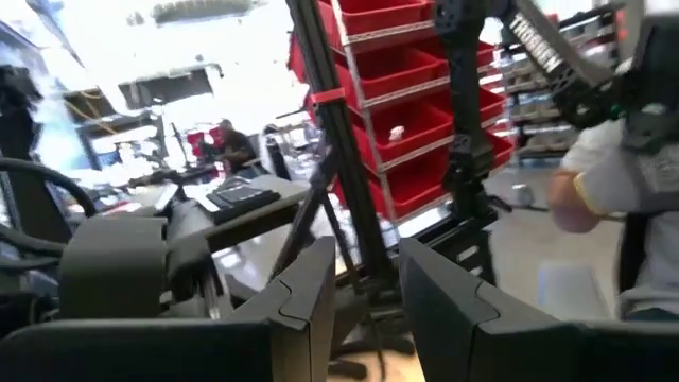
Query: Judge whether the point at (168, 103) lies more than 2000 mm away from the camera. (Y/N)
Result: Y
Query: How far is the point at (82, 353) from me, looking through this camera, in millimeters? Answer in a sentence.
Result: That's 35 mm.
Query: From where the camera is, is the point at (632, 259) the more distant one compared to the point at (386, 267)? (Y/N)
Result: Y
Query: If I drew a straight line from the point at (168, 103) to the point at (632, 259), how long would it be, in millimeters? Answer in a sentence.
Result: I get 3959 mm.
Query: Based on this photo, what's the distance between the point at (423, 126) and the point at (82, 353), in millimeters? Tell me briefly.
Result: Looks like 2051 mm.
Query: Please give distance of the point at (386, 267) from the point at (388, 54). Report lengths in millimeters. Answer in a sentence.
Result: I get 1600 mm.
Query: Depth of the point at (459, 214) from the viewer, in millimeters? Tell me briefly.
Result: Roughly 668 mm from the viewpoint.
